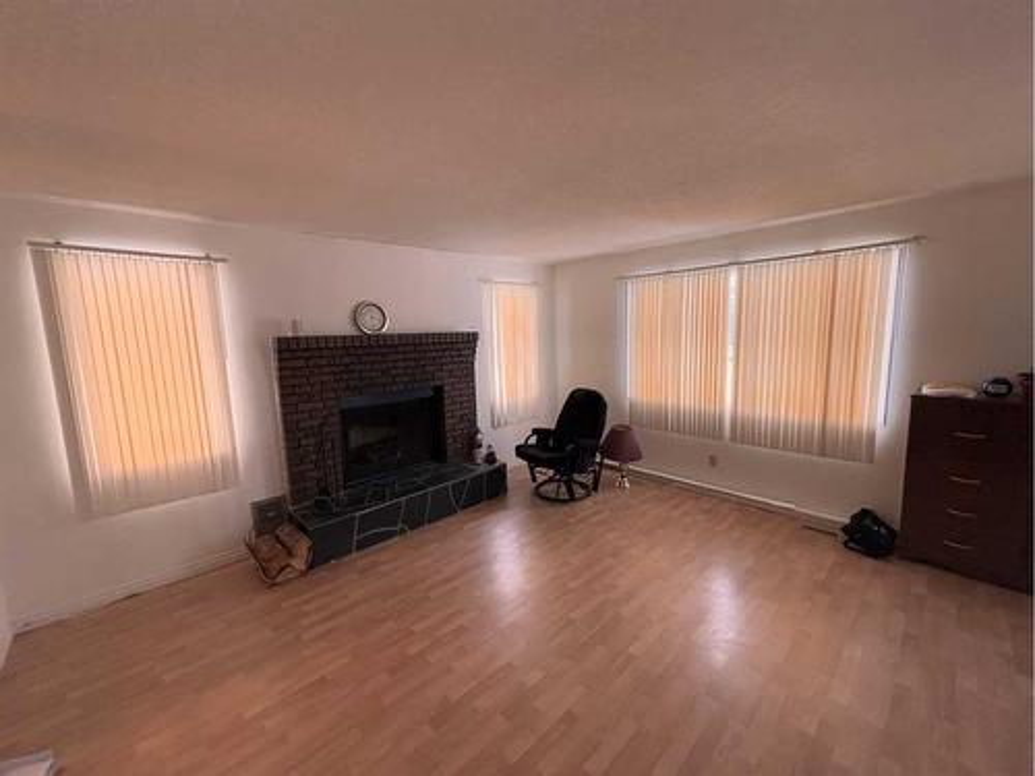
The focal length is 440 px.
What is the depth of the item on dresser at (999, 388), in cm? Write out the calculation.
Opposite edges: (980, 387), (1014, 387)
True size ≈ 20.1 cm
Size in pixels = 1014 - 980 = 34 px
Depth = focal length × true size / size in pixels = 440 × 20.1 / 34 = 260.1 cm
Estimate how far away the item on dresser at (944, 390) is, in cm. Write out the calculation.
Opposite edges: (919, 388), (977, 390)
True size ≈ 36.8 cm
Size in pixels = √((977 - 919)² + (390 - 388)²) = 58 px
Depth = focal length × true size / size in pixels = 440 × 36.8 / 58 = 279.2 cm
